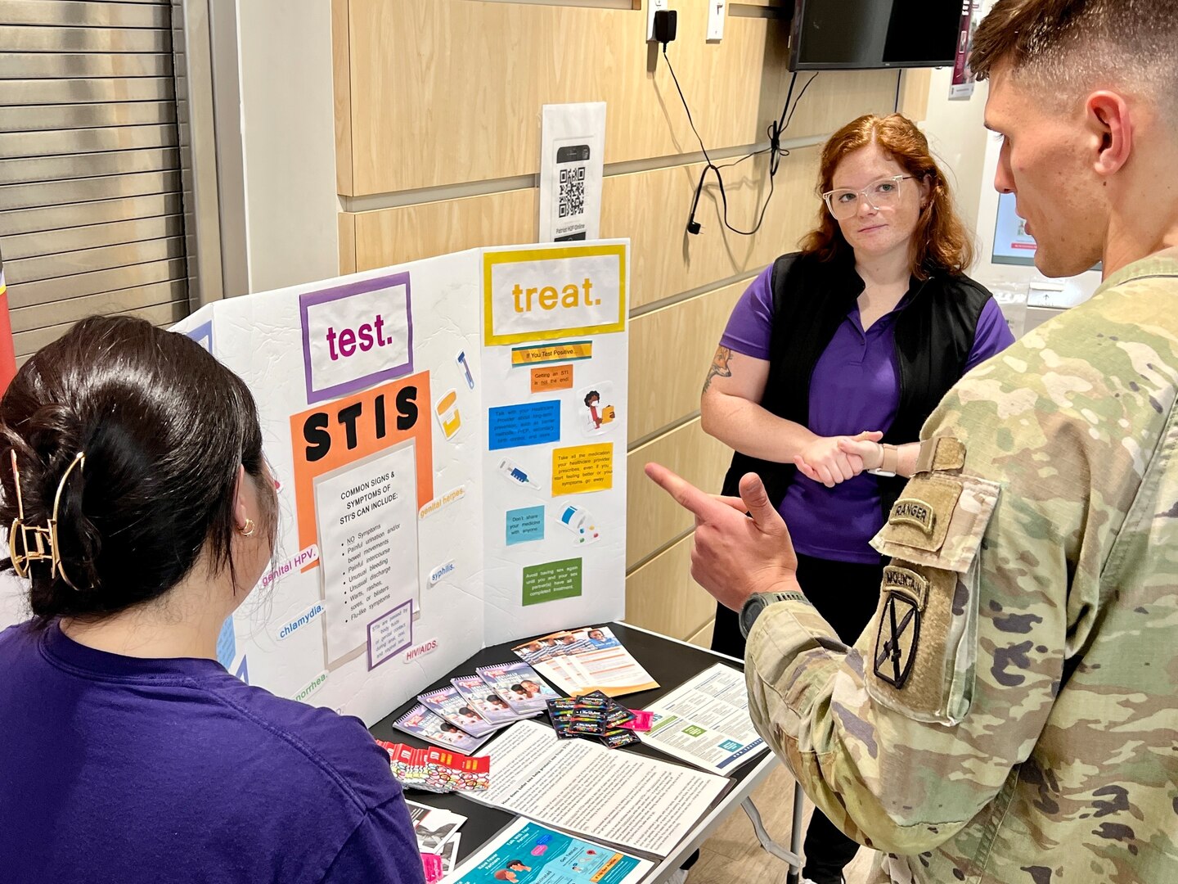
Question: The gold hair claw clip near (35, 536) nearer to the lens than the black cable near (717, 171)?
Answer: yes

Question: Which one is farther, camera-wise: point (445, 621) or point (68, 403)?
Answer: point (445, 621)

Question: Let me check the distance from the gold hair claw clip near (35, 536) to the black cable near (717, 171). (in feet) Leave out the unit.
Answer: 5.7

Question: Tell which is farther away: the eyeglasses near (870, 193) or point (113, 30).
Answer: eyeglasses near (870, 193)

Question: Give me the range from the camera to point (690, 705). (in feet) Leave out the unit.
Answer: 7.1

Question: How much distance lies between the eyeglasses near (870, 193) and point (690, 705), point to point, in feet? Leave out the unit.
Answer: 2.6

